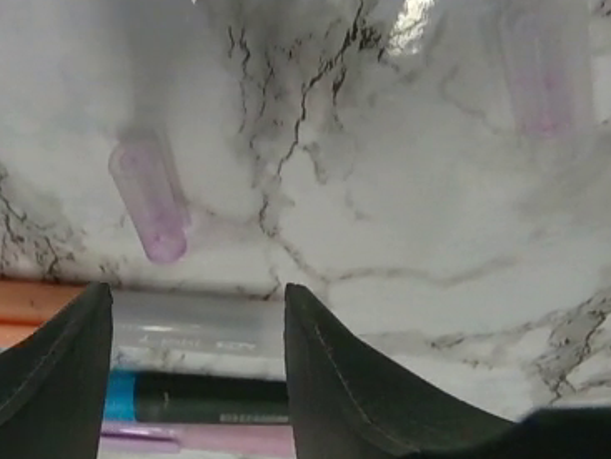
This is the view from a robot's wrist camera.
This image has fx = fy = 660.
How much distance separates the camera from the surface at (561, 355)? Around 24.7 centimeters
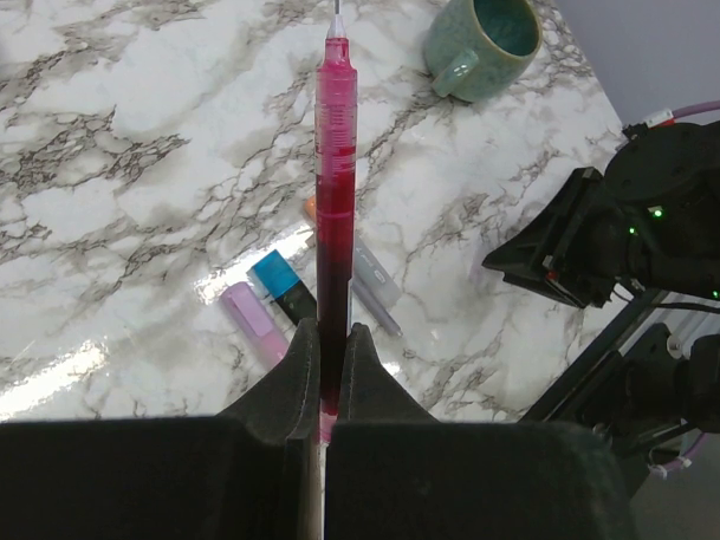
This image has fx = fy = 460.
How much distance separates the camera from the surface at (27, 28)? Around 34.5 centimeters
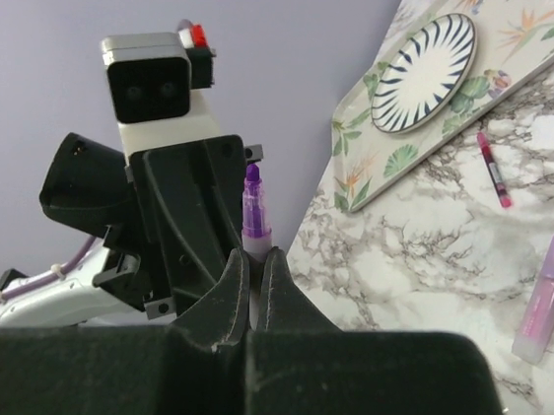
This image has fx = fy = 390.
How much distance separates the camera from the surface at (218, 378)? Around 4.9 centimeters
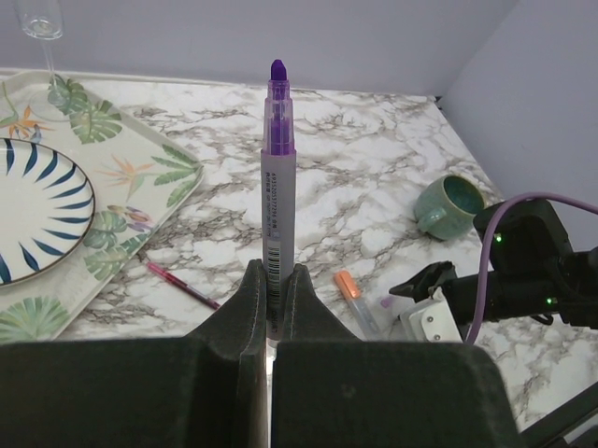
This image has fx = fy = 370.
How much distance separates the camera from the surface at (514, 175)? Around 83.8 centimeters
